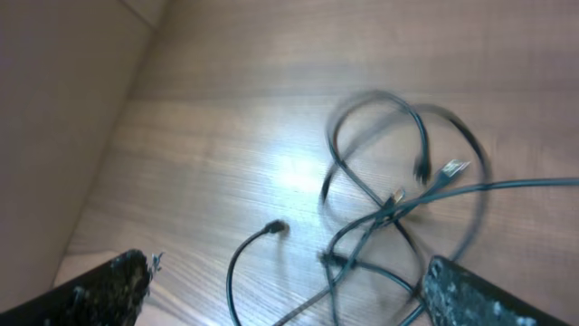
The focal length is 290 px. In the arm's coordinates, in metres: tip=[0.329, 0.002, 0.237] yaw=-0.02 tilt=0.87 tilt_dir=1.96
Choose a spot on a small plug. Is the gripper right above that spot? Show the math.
Small plug: pixel (275, 225)
Going straight down, the gripper lands at: (387, 263)
Error right in the image: about -0.134 m
Error up in the image: about 0.043 m
Image right, in the arm's axes = (cos(yaw), sin(yaw)) = (cos(-0.02), sin(-0.02)) = (1.000, -0.020)
Image up, in the arm's axes = (-sin(yaw), cos(yaw)) = (0.020, 1.000)
Move = error right * image right + error up * image up = -0.134 * (1.000, -0.020) + 0.043 * (0.020, 1.000) = (-0.133, 0.046) m
New position = tip + move = (0.329, 0.002) + (-0.133, 0.046) = (0.196, 0.048) m
Distance to move = sqrt((-0.133)^2 + 0.046^2) = 0.141 m
Lined up (within 0.02 m)? 0.141 >= 0.02, so no
